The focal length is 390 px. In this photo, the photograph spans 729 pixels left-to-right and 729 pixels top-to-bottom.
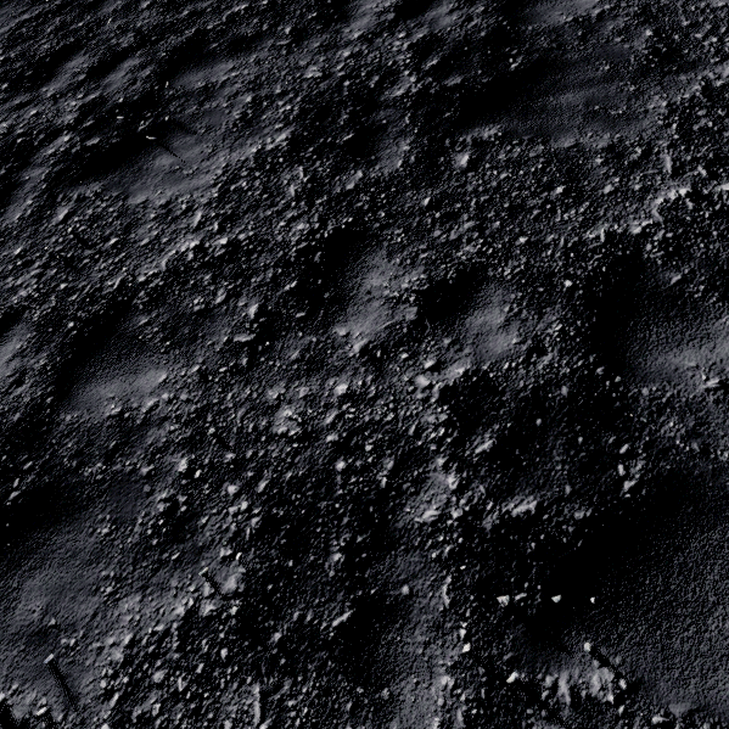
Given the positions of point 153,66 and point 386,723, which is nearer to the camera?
point 386,723

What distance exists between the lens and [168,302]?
3.39 meters

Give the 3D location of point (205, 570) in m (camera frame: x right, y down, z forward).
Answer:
(-1.00, 1.29, 2.39)

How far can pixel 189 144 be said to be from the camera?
14.1 feet

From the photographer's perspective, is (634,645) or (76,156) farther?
(76,156)

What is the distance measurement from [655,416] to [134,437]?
11.7 feet

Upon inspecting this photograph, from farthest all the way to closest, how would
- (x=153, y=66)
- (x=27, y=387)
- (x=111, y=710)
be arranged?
1. (x=153, y=66)
2. (x=27, y=387)
3. (x=111, y=710)

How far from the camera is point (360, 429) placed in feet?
8.76

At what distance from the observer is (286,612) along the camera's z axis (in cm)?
225

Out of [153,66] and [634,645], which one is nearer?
[634,645]

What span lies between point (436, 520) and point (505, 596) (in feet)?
1.73

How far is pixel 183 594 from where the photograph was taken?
2.37 meters

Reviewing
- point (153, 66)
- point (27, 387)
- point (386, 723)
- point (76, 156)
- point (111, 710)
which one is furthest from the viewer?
point (153, 66)

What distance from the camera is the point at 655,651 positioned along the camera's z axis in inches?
77.2

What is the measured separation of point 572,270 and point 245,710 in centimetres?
353

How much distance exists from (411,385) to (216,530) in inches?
63.9

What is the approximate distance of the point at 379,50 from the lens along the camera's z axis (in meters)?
4.48

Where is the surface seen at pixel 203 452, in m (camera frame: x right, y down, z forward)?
(-1.15, 0.63, 2.75)

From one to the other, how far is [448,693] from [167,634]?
1.65 metres

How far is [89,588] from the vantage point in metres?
2.46

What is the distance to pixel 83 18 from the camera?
237 inches

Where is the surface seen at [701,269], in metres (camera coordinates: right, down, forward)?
(2.41, -0.68, 2.84)

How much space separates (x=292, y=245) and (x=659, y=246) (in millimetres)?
2895
